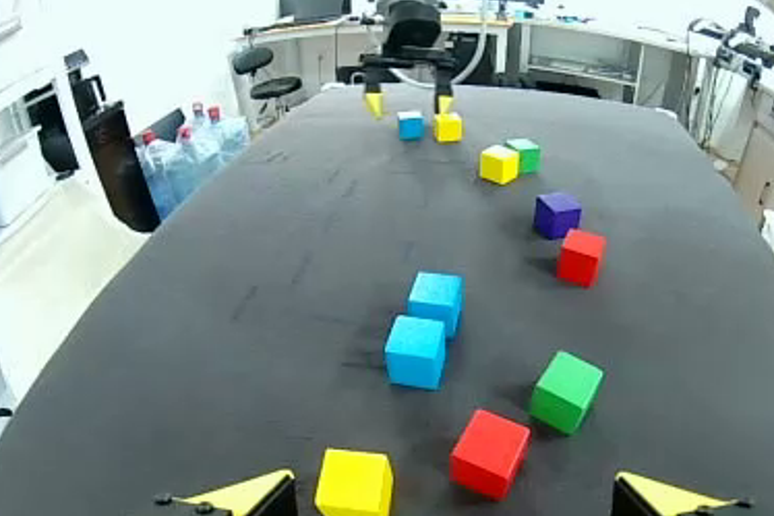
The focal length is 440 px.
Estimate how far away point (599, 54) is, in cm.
239.4
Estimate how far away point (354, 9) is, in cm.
247.1
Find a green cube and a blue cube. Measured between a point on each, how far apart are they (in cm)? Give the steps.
Green cube: pixel (568, 384), depth ≈ 23.2 cm
Blue cube: pixel (417, 342), depth ≈ 25.3 cm
Offset across the image ≈ 8.7 cm
Depth offset = 25.3 - 23.2 = 2.1 cm
Distance = sqrt(offset across the image^2 + depth offset^2) = sqrt(8.7^2 + 2.1^2) = 8.9 cm
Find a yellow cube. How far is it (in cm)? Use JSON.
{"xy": [356, 477], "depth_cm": 19.2}
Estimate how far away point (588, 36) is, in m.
2.323
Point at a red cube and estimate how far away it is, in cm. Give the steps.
Location: (489, 450)
Edge pixels: (460, 441), (517, 466)
Size in the image = sqrt((517 - 460)^2 + (466 - 441)^2) = 62 px
Physical size ≈ 3.0 cm
Depth = focal length * physical size / size in the image = 440 * 3.0 / 62 = 21.3 cm
